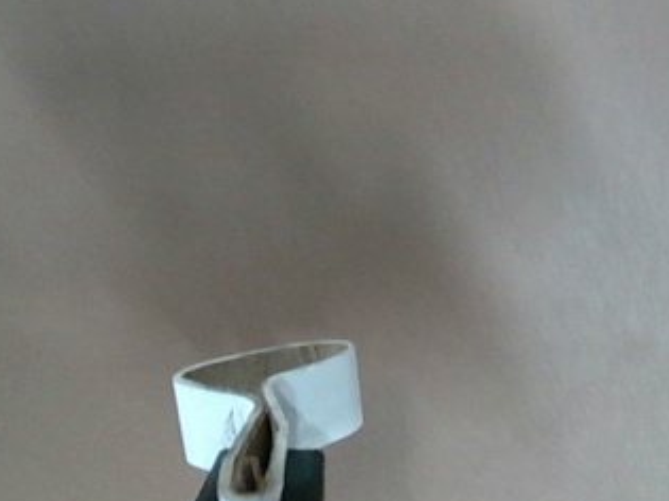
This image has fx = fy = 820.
### ok so the spot at pixel (202, 9) and the spot at pixel (213, 497), which one is further away from the camera in this shot
The spot at pixel (202, 9), it's more distant.

### Depth estimate for the spot at pixel (330, 158), please. Measure in cm.
Roughly 20 centimeters from the viewpoint.

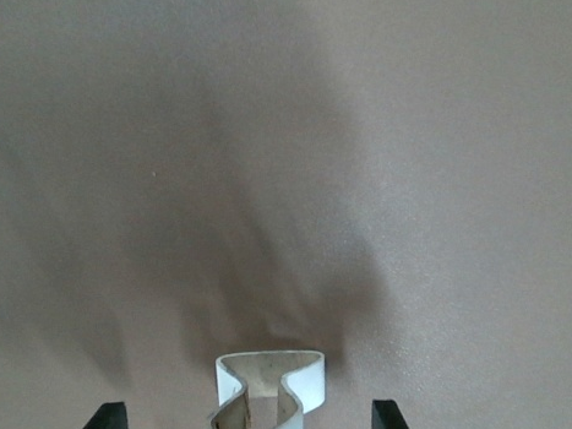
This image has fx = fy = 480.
### Depth estimate for the spot at pixel (478, 211), please. Measure in cm.
Roughly 17 centimeters from the viewpoint.

